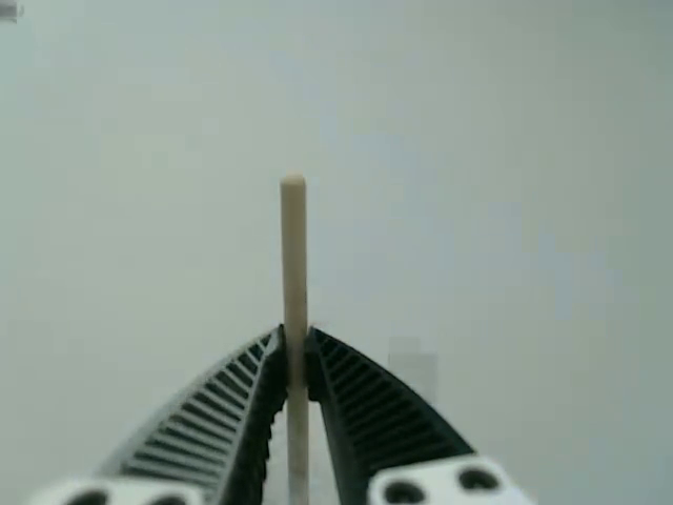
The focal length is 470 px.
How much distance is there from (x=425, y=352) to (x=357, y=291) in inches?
3.97

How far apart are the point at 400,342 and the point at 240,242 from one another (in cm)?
20.6

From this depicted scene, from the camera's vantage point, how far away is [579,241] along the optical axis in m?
0.60

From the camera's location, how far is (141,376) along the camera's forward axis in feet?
1.51

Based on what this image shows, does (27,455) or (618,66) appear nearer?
(27,455)

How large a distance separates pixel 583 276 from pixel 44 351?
601mm

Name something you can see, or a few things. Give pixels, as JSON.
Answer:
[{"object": "single chopstick", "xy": [293, 247]}]

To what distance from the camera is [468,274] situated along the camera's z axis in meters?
0.56

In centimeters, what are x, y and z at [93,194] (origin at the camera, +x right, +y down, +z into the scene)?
(-25.2, -6.1, 49.8)

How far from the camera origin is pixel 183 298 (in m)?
0.49

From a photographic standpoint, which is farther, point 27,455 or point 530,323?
point 530,323

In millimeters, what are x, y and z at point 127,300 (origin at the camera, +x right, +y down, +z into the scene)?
(-207, 47, 477)

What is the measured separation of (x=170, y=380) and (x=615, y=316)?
0.52m

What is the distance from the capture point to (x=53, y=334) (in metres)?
0.46

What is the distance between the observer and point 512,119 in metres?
0.62

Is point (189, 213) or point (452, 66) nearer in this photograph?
point (189, 213)

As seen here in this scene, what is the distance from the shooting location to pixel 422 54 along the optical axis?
0.62 meters

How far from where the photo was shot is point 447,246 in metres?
0.56
